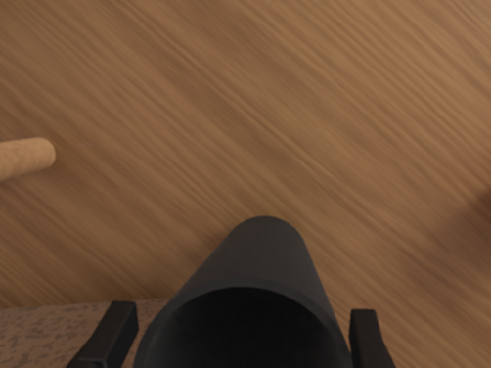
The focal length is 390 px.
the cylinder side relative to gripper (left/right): left
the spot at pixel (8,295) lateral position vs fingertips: left: 14.4 cm
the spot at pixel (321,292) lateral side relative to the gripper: right
